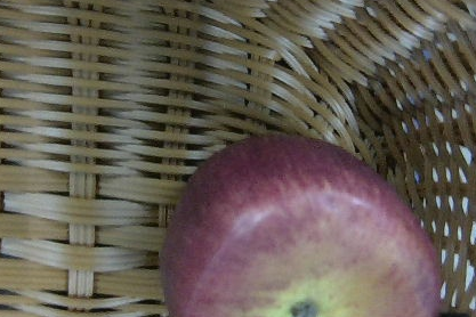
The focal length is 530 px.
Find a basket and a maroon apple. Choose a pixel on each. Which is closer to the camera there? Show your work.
Basket: pixel (83, 29), depth ~ 17.9 cm
Maroon apple: pixel (301, 268), depth ~ 12.7 cm
Compare the depths: 12.7 < 17.9
Closer: maroon apple
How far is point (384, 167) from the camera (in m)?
0.203
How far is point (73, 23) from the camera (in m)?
0.179
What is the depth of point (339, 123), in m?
0.199
